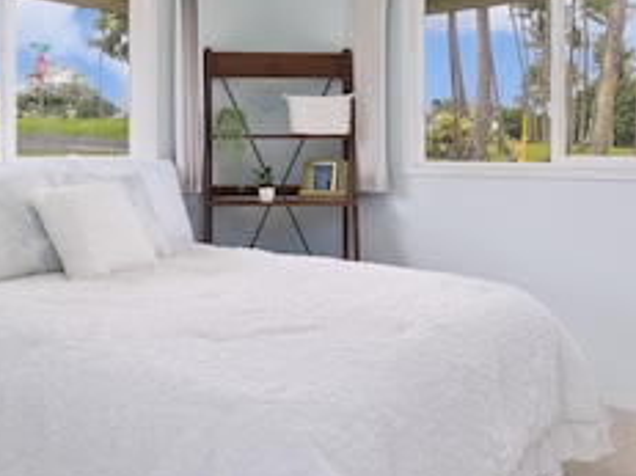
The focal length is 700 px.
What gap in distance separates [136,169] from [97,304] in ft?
4.70

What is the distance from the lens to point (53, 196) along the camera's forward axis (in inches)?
102

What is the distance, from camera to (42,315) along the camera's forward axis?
1934mm

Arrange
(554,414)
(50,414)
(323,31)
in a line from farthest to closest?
(323,31) > (554,414) > (50,414)

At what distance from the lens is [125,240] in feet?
8.80

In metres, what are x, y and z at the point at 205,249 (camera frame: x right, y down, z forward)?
(-0.52, 0.03, 3.16)

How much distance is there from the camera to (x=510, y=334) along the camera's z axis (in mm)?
2113

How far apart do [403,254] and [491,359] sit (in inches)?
79.6

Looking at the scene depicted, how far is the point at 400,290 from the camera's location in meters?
2.32

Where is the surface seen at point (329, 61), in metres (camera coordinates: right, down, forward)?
(0.05, -1.04, 3.96)

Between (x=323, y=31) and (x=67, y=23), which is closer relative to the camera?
(x=67, y=23)

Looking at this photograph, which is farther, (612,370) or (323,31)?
(323,31)

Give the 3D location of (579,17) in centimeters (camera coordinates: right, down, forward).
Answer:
(126, -109, 338)

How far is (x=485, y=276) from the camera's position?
3.68m

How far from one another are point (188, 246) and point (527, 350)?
165cm

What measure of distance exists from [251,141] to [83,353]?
107 inches

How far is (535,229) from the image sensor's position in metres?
3.54

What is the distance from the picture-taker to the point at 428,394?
5.50ft

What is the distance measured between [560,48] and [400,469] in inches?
102

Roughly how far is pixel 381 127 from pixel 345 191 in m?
0.41

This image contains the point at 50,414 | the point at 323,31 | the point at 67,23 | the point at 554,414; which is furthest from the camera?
the point at 323,31

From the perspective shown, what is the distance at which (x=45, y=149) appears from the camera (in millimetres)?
3318
